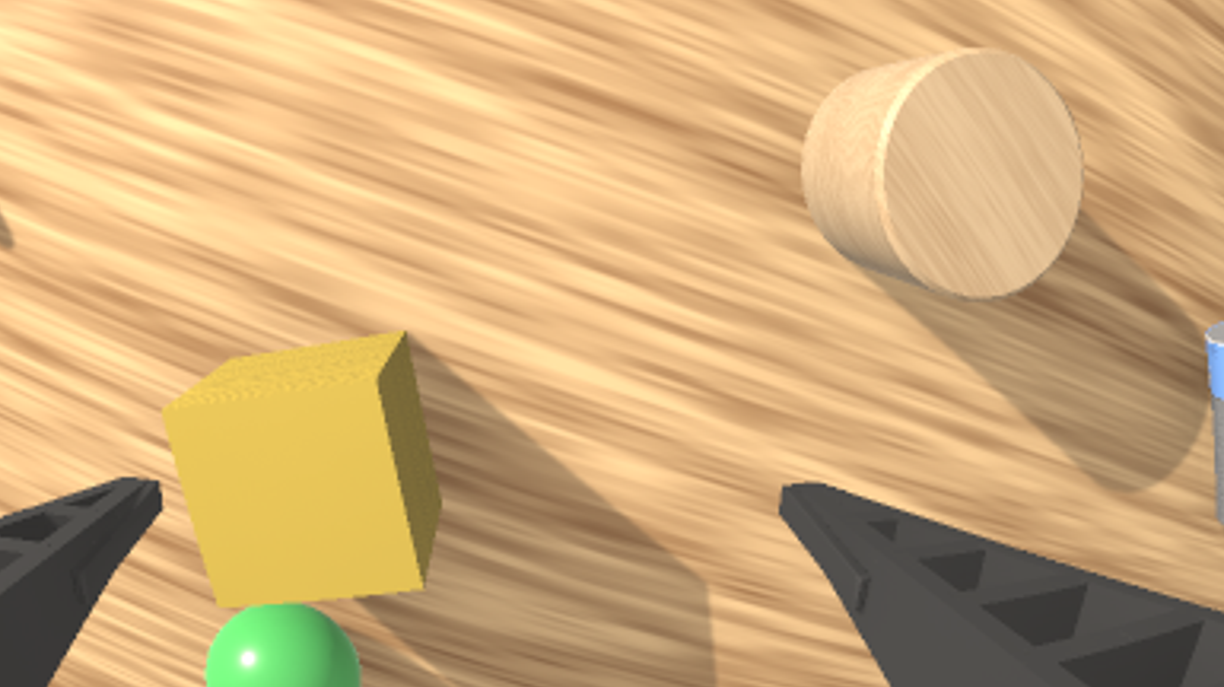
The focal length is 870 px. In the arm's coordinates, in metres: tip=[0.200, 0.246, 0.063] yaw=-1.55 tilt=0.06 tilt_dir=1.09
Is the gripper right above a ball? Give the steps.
Ball: pixel (284, 675)
Where the gripper would land: (488, 373)
Gap right in the picture ≈ -0.045 m
Gap up in the picture ≈ -0.066 m
Picture right, in the arm's axes = (cos(yaw), sin(yaw)) = (cos(-1.55), sin(-1.55)) = (0.021, -1.000)
Picture up, in the arm's axes = (-sin(yaw), cos(yaw)) = (1.000, 0.021)
Move = gap right · picture right + gap up · picture up = -0.045 · (0.021, -1.000) + (-0.066) · (1.000, 0.021) = (-0.067, 0.044) m
Target = tip + move = (0.200, 0.246) + (-0.067, 0.044) = (0.133, 0.290) m
Distance to move = √((-0.067)² + 0.044²) = 0.080 m
Lined up (within 0.02 m)? 0.080 ≥ 0.02, so no
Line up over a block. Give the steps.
Block: pixel (309, 472)
Where the gripper would land: (488, 373)
Gap right in the picture ≈ -0.033 m
Gap up in the picture ≈ -0.009 m
Picture right, in the arm's axes = (cos(yaw), sin(yaw)) = (cos(-1.55), sin(-1.55)) = (0.021, -1.000)
Picture up, in the arm's axes = (-sin(yaw), cos(yaw)) = (1.000, 0.021)
Move = gap right · picture right + gap up · picture up = -0.033 · (0.021, -1.000) + (-0.009) · (1.000, 0.021) = (-0.010, 0.033) m
Target = tip + move = (0.200, 0.246) + (-0.010, 0.033) = (0.190, 0.279) m
Distance to move = √((-0.010)² + 0.033²) = 0.034 m
Lined up before moving (within 0.02 m)? 0.034 ≥ 0.02, so no
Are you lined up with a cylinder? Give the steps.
Cylinder: pixel (945, 173)
Where the gripper would land: (488, 373)
Gap right in the picture ≈ 0.089 m
Gap up in the picture ≈ 0.051 m
Picture right, in the arm's axes = (cos(yaw), sin(yaw)) = (cos(-1.55), sin(-1.55)) = (0.021, -1.000)
Picture up, in the arm's axes = (-sin(yaw), cos(yaw)) = (1.000, 0.021)
Move = gap right · picture right + gap up · picture up = 0.089 · (0.021, -1.000) + 0.051 · (1.000, 0.021) = (0.053, -0.088) m
Target = tip + move = (0.200, 0.246) + (0.053, -0.088) = (0.253, 0.158) m
Distance to move = √(0.053² + (-0.088)²) = 0.103 m
Lined up (within 0.02 m)? 0.103 ≥ 0.02, so no
